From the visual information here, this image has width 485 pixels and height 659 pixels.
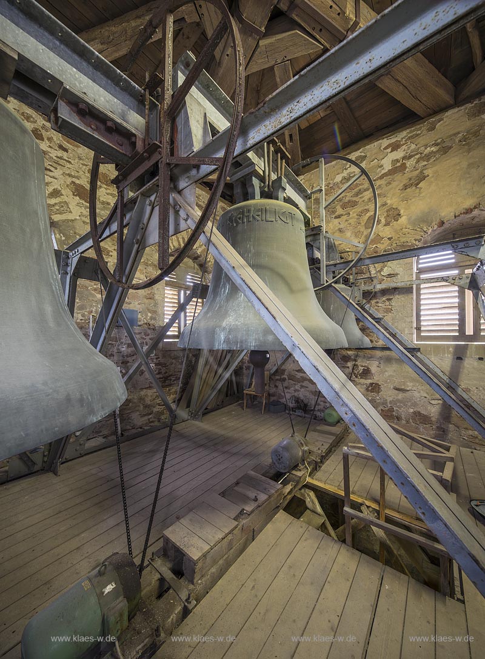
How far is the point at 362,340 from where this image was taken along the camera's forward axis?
328cm

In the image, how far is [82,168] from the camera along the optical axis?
3559 mm

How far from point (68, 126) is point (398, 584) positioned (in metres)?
3.05

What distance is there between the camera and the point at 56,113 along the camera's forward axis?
0.96 meters

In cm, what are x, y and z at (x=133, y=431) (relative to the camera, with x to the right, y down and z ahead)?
(-173, 161, 403)

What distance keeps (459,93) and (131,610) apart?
21.8ft

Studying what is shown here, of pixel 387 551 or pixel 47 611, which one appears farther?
pixel 387 551

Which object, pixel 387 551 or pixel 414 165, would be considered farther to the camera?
pixel 414 165

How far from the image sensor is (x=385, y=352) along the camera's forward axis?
4.24m

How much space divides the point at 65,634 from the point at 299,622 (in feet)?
3.88

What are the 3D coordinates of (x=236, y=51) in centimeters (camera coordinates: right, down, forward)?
(-2, -88, 81)

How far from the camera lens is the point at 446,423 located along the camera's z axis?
146 inches

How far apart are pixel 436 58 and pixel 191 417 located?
6.66 m

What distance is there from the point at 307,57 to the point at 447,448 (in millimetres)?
5362

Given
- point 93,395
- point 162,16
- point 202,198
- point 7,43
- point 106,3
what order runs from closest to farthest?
point 93,395 < point 7,43 < point 162,16 < point 106,3 < point 202,198

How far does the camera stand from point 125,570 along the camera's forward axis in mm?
1260

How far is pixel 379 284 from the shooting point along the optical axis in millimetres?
3594

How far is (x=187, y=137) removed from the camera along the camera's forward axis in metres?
1.19

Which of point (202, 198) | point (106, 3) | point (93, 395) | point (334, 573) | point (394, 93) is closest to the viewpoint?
point (93, 395)

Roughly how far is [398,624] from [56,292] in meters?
2.39

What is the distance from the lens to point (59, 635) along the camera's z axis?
3.32ft

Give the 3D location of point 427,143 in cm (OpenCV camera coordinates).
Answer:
(290, -292, 402)

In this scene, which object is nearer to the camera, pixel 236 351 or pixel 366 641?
pixel 366 641
